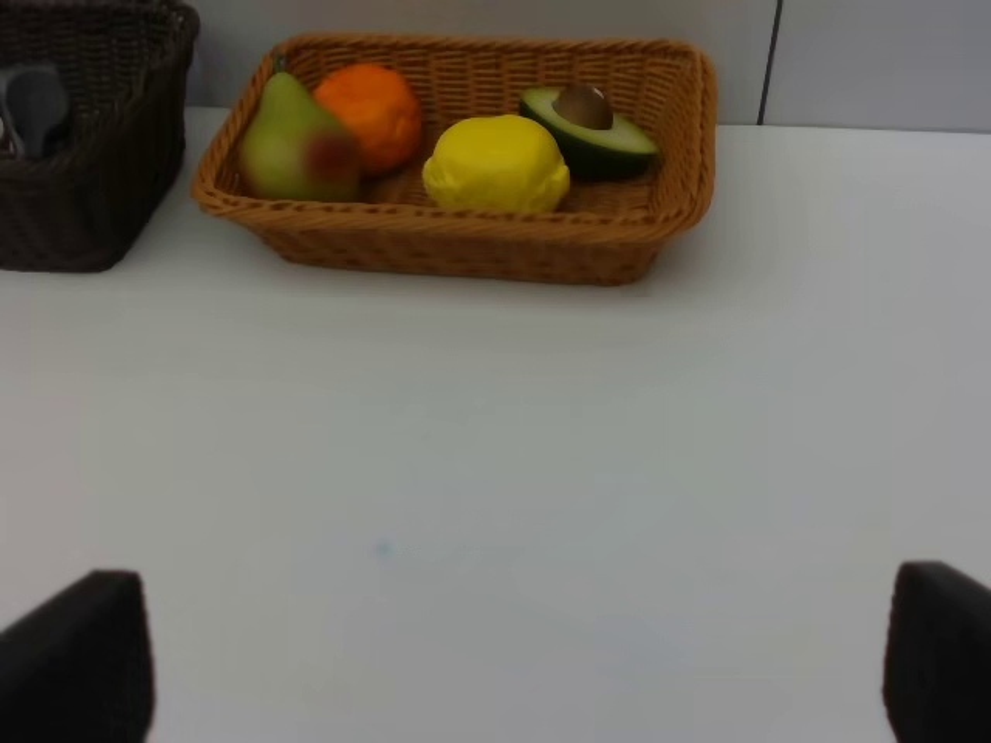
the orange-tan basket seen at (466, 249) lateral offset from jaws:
Left 19 mm
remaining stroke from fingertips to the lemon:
438 mm
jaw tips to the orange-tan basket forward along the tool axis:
423 mm
